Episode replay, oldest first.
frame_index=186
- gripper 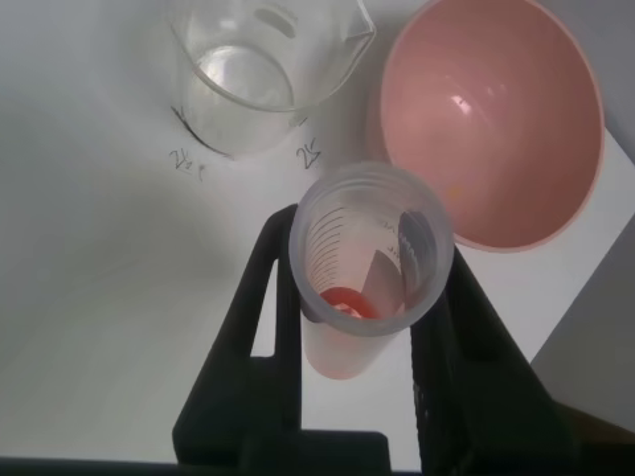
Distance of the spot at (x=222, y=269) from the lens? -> ~0.265 m
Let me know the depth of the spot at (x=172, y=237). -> ~0.257 m
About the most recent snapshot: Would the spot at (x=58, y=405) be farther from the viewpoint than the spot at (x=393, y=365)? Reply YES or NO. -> NO
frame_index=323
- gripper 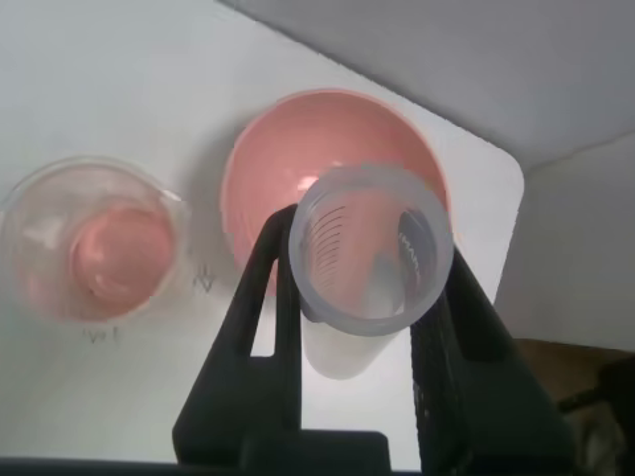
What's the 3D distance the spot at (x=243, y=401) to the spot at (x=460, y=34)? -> ~0.298 m
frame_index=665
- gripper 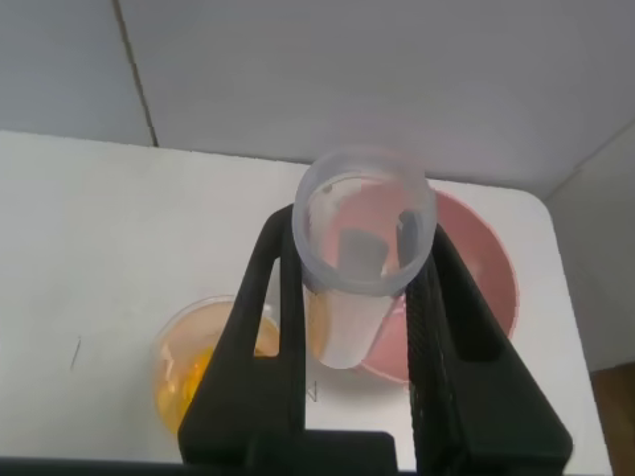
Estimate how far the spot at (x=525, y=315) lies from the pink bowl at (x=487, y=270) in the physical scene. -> ~0.093 m
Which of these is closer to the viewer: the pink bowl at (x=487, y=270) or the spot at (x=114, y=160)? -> the pink bowl at (x=487, y=270)
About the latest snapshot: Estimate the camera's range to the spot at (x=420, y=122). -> ~0.362 m
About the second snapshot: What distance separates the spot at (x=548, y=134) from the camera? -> ~0.359 m
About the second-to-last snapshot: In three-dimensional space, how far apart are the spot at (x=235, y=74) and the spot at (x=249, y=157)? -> ~0.104 m
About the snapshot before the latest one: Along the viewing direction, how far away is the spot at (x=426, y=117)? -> ~0.382 m
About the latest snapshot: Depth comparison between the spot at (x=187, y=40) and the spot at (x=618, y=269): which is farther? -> the spot at (x=618, y=269)
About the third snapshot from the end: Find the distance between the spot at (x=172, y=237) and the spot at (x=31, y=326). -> ~0.090 m
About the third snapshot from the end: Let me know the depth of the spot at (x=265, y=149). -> ~0.274 m
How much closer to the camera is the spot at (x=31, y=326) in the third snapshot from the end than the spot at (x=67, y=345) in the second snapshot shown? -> 0.046 m
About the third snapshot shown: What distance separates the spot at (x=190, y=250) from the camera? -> ~0.357 m
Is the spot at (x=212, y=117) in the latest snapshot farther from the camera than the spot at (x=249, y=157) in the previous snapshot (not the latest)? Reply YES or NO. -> YES
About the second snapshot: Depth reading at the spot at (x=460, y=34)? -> ~0.293 m
